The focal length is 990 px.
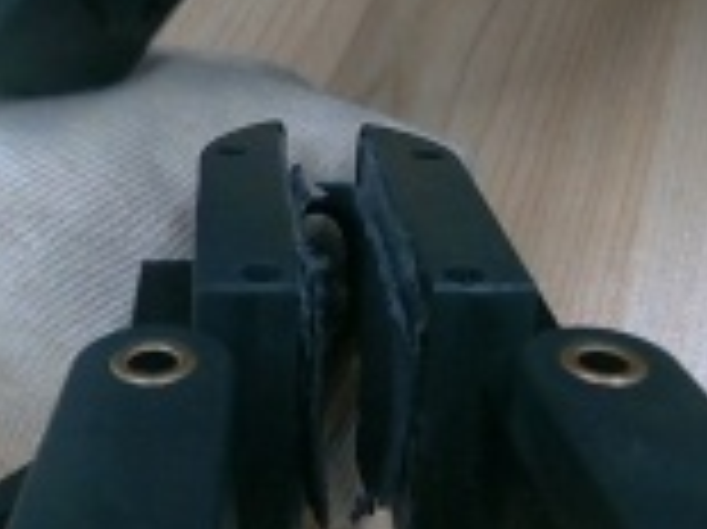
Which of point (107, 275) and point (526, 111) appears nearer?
point (107, 275)

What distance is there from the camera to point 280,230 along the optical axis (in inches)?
3.07

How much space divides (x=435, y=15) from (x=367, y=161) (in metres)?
0.07

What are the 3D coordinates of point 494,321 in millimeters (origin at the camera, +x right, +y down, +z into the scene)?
(10, 4, 72)

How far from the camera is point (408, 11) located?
0.517 ft

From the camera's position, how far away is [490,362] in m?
0.07

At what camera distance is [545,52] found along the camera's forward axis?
0.506 feet

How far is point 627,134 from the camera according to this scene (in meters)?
0.15

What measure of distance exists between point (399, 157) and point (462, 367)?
26mm

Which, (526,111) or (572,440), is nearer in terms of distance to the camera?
(572,440)

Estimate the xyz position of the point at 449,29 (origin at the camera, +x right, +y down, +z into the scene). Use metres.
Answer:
(0.015, -0.037, 0.156)

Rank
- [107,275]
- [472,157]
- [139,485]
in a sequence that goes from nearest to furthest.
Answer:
[139,485]
[107,275]
[472,157]

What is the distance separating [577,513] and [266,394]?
0.89 inches

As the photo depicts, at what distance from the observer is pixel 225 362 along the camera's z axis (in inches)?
2.53

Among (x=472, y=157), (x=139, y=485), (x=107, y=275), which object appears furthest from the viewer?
(x=472, y=157)

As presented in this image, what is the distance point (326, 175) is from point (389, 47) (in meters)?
0.06

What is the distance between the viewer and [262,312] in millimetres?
70

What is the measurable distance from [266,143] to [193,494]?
46 mm

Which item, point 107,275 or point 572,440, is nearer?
point 572,440

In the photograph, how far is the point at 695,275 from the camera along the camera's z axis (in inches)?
5.31

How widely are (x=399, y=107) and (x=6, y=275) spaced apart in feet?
0.24

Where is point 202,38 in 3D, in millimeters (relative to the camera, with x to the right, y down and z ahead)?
(-24, -35, 152)

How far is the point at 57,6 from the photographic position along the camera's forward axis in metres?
0.10
